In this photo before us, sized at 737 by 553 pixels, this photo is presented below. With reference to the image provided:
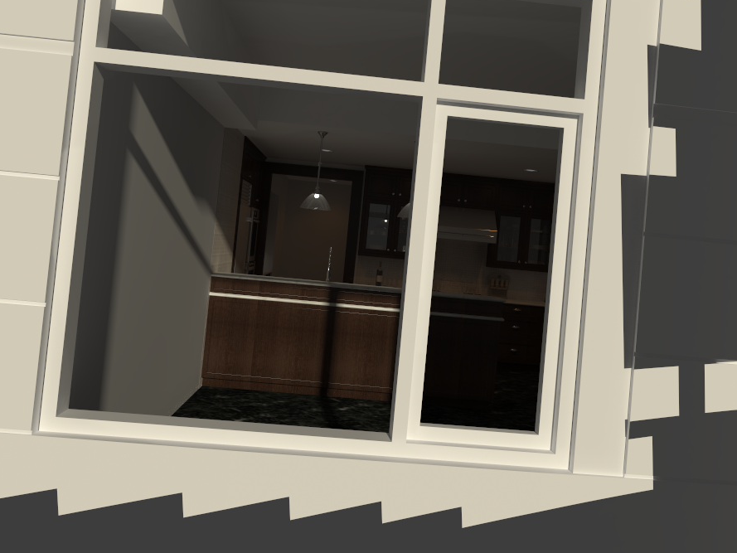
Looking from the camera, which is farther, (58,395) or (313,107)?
(313,107)

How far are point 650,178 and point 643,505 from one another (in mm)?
1440

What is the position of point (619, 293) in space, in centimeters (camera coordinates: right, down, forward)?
(112, 7, 326)

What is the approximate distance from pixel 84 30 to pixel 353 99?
4.02 m

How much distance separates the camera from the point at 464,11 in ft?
14.5

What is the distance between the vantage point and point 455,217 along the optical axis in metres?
9.96

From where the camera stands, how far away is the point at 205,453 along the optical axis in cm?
317

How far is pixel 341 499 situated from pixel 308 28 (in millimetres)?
3327

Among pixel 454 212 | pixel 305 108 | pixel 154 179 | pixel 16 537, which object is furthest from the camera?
pixel 454 212

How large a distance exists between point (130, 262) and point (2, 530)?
167 cm

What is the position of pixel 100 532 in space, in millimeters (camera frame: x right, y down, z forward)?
(-1115, 1061, 3166)

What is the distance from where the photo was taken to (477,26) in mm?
4701

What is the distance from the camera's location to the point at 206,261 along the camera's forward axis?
22.0ft

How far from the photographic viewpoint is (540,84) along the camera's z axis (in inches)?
240

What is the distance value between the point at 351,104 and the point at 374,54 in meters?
1.32

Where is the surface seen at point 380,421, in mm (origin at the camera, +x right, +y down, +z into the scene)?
(101, 1237, 6397)

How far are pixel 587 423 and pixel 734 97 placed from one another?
5.27ft

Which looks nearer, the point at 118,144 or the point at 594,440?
the point at 594,440

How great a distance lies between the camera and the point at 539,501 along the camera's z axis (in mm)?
3255

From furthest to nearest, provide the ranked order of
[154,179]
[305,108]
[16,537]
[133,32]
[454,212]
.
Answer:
[454,212]
[305,108]
[154,179]
[133,32]
[16,537]

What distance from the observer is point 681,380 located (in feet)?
10.7

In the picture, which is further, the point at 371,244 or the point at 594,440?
the point at 371,244

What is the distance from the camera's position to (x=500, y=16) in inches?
175
